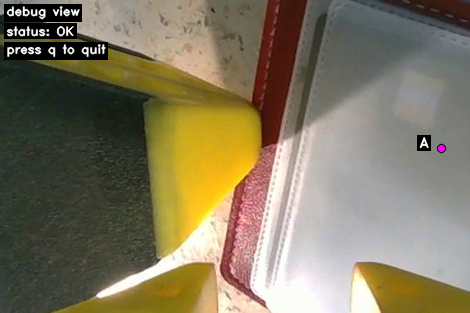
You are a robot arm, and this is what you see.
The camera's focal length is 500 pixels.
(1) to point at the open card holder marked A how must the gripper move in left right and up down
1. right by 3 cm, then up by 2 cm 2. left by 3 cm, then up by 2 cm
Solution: 1
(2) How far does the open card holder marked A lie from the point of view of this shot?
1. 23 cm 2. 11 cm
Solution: 2
